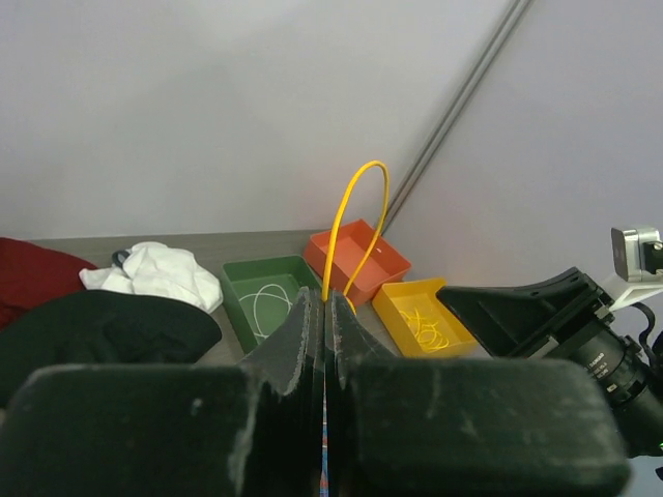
Please verify whether the lens is less than 0.5 m from the point at (x=556, y=34). Return a boolean.
false
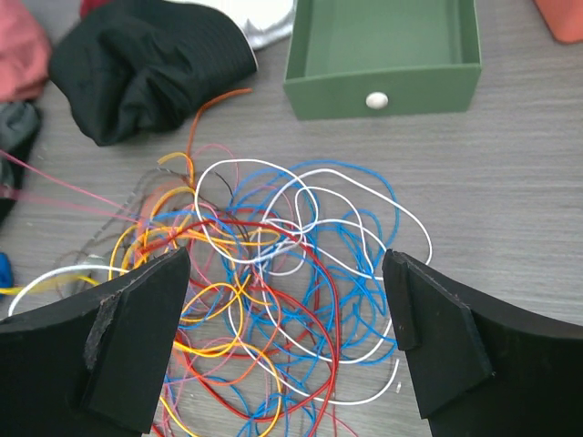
Please verify whether the lens is less than 0.2 m from the point at (x=375, y=161). Return a boolean.
false
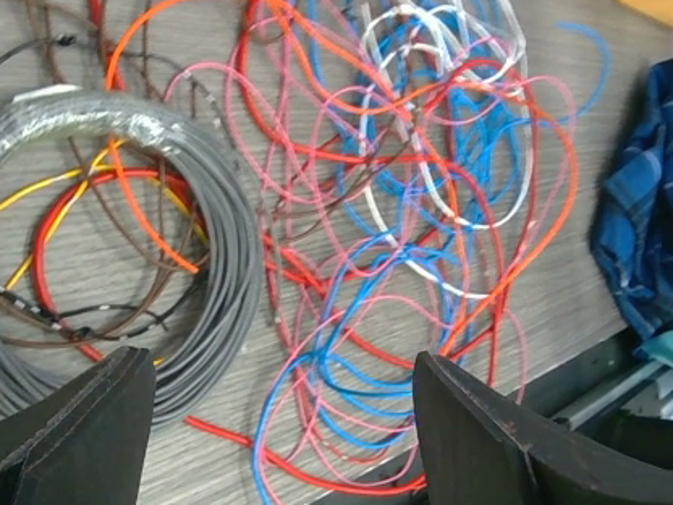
Please verify whether the lens is less than 0.4 m from the point at (x=151, y=295). Return a boolean.
true
